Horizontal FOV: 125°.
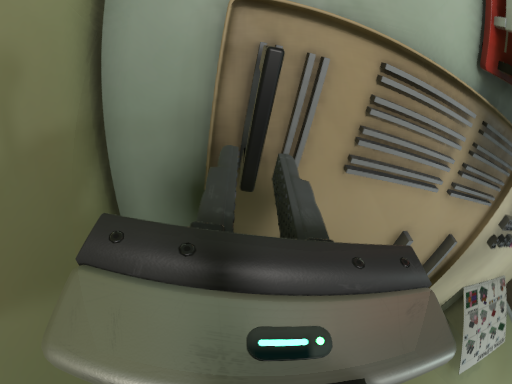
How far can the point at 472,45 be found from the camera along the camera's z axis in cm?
14.4

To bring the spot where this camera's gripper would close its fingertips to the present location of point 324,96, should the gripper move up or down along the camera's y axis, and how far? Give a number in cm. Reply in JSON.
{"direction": "up", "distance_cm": 6.6}

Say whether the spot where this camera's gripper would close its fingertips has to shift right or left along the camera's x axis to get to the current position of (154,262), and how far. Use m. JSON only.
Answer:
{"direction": "left", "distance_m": 0.025}

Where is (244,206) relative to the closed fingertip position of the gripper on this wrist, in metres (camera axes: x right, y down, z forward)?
(-0.013, 0.035, 0.113)

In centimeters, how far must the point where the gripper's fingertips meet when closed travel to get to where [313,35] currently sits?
12.0

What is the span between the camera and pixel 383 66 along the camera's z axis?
16.7 centimetres

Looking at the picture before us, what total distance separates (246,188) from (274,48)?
106 mm

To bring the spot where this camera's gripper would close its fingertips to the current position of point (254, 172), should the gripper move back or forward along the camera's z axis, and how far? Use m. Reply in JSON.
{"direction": "forward", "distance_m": 0.026}

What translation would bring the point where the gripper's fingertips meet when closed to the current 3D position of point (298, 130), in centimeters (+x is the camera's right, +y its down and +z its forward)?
(4.0, -3.9, 6.0)

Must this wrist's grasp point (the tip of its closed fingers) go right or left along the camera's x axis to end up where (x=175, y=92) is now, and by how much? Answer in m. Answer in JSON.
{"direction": "left", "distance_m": 0.072}

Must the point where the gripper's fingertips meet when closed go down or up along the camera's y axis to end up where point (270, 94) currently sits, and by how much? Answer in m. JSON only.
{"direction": "up", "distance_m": 0.044}

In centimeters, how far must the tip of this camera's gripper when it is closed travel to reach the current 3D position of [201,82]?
9.7

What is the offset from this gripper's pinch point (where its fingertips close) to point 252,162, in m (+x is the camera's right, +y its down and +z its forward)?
(-0.003, -0.003, 0.021)

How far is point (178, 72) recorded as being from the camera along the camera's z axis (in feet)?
0.587

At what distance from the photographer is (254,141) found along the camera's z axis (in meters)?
0.162

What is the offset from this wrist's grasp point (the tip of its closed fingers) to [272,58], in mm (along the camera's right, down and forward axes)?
(10, -63, -23)

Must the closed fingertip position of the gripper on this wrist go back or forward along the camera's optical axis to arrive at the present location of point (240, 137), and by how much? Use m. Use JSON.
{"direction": "forward", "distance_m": 0.063}

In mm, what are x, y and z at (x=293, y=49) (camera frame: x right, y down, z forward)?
(31, -117, 167)

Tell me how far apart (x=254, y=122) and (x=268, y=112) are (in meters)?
0.012
